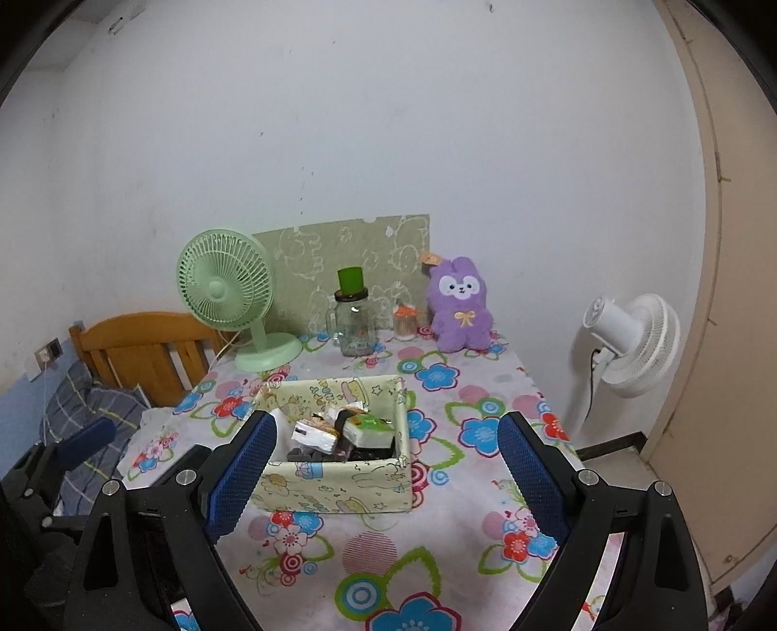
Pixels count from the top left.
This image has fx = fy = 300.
- Which 3D move takes the flowered cloth near column 460, row 561 to the purple plush toy near column 462, row 321, stated as camera left/right, up/down and forward/back distances?
- Right 8.4 centimeters, then up 25.8 centimeters, then forward 37.9 centimeters.
- Is the purple plush toy more than 20 centimeters wide from edge to edge? Yes or no?
- No.
